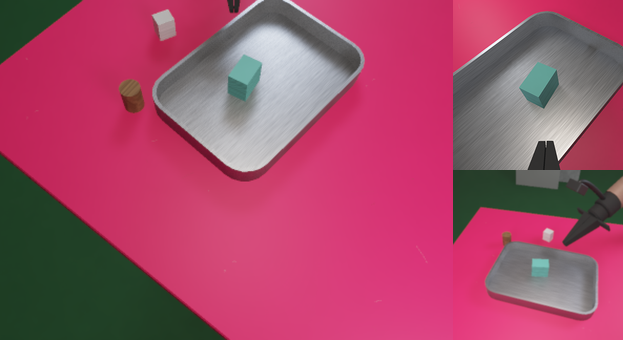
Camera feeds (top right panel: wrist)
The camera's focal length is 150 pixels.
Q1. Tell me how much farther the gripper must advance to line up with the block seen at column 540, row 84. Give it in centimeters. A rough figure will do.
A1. About 8 cm.

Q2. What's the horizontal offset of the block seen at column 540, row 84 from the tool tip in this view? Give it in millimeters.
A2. 11 mm left, roughly.

